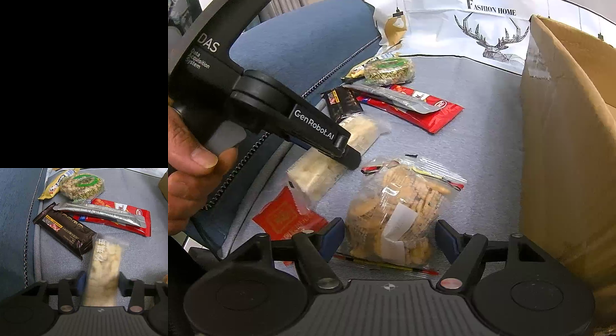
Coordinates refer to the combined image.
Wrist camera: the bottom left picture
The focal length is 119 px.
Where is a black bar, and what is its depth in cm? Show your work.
Location: (67, 229)
Edges: (57, 240), (74, 219)
Span in pixels = sqrt((74 - 57)^2 + (240 - 219)^2) = 27 px
Physical span: about 4.3 cm
Depth = focal length * physical span / span in pixels = 119 * 4.3 / 27 = 19.0 cm
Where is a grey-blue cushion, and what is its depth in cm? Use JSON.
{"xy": [145, 250], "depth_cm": 19.5}
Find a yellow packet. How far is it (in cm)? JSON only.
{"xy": [54, 186], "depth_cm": 20.8}
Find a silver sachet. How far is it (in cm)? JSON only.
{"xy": [102, 212], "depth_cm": 19.0}
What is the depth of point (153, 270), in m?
0.18
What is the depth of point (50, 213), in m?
0.19
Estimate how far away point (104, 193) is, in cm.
23.8
